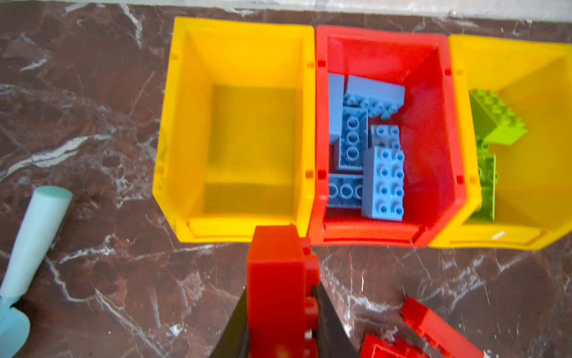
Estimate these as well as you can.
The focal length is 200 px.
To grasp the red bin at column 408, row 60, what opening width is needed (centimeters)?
Approximately 11.9 cm.
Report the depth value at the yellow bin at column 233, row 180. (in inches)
Close to 8.9 in.
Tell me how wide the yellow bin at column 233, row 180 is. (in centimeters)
Close to 12.0 cm.
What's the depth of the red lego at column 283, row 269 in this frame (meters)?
I'd say 0.059 m.
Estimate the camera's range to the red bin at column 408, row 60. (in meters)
It's roughly 0.197 m from the lens.
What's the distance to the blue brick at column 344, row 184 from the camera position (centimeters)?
Around 20.9 cm.
